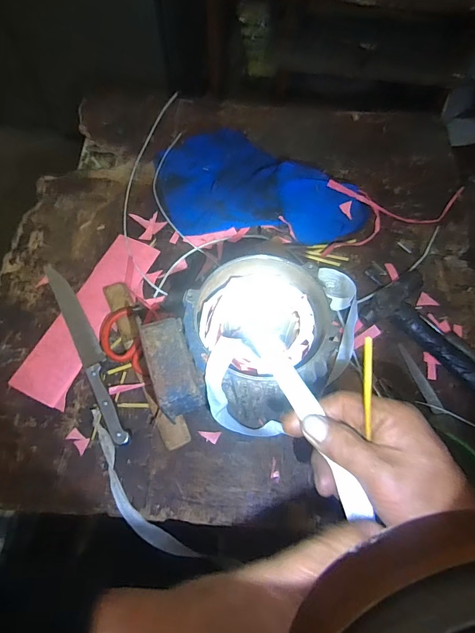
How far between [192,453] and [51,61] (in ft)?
4.615

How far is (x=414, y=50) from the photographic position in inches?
45.32

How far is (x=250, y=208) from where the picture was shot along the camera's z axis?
2.018ft

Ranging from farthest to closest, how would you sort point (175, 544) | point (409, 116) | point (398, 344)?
point (409, 116)
point (398, 344)
point (175, 544)

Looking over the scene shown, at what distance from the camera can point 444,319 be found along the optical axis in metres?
0.553

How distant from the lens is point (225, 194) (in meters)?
0.631

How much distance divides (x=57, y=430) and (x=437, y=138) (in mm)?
806

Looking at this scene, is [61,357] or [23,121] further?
[23,121]

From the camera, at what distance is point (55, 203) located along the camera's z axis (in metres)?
0.623

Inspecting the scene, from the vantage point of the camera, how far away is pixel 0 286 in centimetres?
56.0

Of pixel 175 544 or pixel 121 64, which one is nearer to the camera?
pixel 175 544

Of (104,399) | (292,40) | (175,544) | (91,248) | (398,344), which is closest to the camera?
(175,544)

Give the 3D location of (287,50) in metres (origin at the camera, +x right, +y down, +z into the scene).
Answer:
(0.167, -0.887, 1.264)

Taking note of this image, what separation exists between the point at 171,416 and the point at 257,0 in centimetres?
137.1

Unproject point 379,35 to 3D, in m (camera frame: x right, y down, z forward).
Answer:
(0.431, -0.851, 1.146)

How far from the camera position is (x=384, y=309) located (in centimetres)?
53.5

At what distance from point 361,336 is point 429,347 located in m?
0.089

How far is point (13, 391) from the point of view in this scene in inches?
19.48

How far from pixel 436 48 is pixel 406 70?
0.294ft

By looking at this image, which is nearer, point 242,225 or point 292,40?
point 242,225

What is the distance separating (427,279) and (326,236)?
0.565ft

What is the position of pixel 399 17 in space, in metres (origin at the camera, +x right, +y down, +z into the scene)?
(0.468, -0.860, 1.090)

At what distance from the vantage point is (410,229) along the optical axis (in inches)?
24.64
